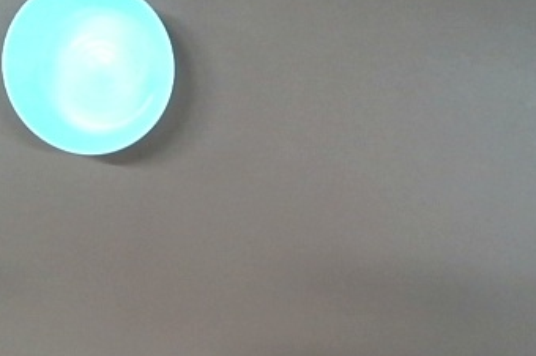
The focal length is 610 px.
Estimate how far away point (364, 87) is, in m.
0.47
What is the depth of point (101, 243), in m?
0.49
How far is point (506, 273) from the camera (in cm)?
49.1
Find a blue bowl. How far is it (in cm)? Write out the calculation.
Location: (87, 65)
Endpoints: (16, 12), (159, 119)
Apparent size = √((159 - 16)² + (119 - 12)²) = 179 px
Physical size ≈ 12.3 cm
Depth = focal length × physical size / apparent size = 610 × 12.3 / 179 = 41.9 cm
